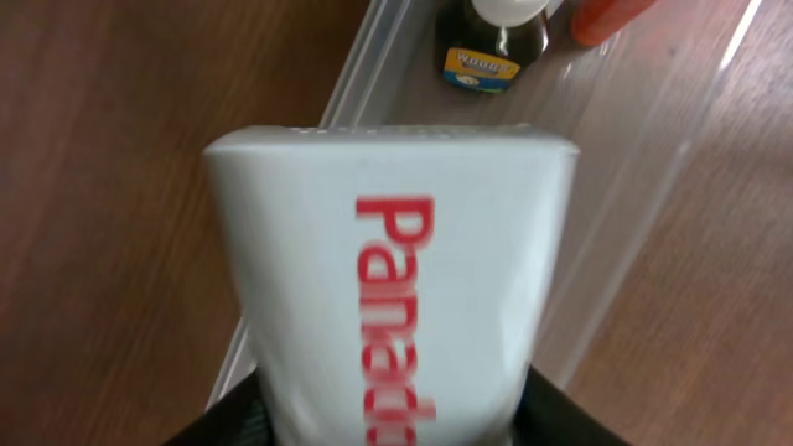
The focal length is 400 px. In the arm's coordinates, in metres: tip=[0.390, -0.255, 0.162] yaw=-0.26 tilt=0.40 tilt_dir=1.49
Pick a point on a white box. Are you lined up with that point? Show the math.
White box: at (394, 285)
Spot straight below the gripper: (393, 366)
Error right in the image ≈ 0.003 m
Error up in the image ≈ 0.027 m
Image right, in the arm's axes = (cos(yaw), sin(yaw)) = (cos(-0.26), sin(-0.26)) = (0.966, -0.257)
Image up, in the arm's axes = (-sin(yaw), cos(yaw)) = (0.257, 0.966)
Move = error right × image right + error up × image up = 0.003 × (0.966, -0.257) + 0.027 × (0.257, 0.966) = (0.010, 0.025) m
New position = tip + move = (0.390, -0.255) + (0.010, 0.025) = (0.400, -0.230) m
Distance to move = √(0.010² + 0.025²) = 0.027 m
Lined up (within 0.02 m)? 0.027 ≥ 0.02, so no
